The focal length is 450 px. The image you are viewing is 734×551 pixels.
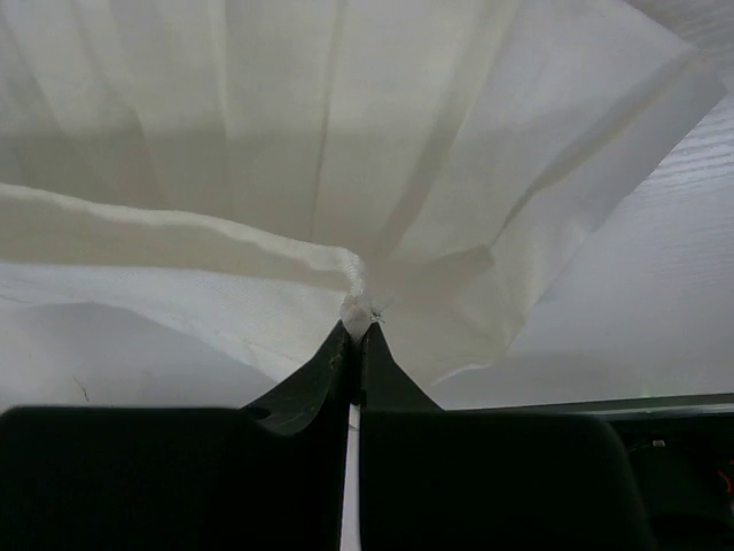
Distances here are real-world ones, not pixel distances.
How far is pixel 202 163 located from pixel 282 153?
2.38 inches

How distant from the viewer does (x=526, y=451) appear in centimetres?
3.2

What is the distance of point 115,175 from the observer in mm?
319

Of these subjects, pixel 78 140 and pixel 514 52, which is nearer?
pixel 514 52

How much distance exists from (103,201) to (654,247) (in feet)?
1.227

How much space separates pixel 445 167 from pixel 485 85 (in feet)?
0.157

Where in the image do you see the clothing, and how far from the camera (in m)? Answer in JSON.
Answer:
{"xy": [344, 137], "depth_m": 0.258}

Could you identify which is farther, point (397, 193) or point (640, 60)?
point (397, 193)

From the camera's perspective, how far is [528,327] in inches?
12.01

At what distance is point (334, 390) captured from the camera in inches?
3.51

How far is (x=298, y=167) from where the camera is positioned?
0.276m

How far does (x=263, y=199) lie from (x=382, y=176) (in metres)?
0.084

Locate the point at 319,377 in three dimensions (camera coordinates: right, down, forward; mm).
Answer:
(-12, 22, 96)

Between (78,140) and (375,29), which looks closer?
(375,29)

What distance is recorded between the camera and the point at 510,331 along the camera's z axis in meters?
0.308

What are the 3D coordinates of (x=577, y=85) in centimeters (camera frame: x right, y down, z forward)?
(9.7, -9.0, 21.6)

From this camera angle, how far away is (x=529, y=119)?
9.07 inches

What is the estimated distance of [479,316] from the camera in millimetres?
310
